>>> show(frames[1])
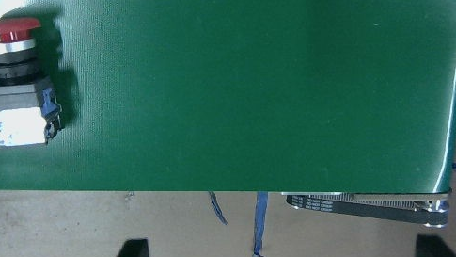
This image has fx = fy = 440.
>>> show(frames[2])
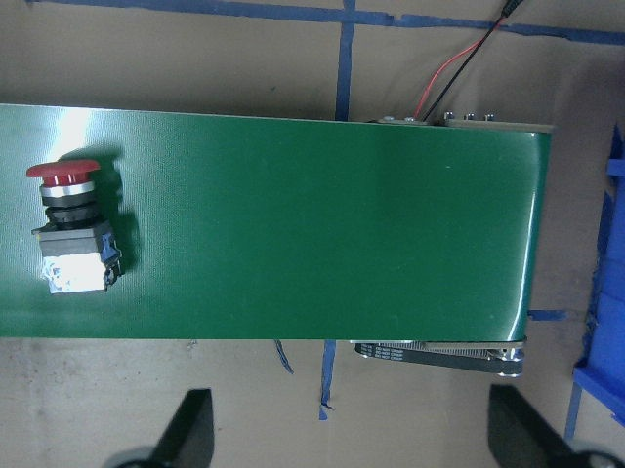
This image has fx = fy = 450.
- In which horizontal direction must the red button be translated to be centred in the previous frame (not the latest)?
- right
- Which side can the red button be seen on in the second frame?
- left
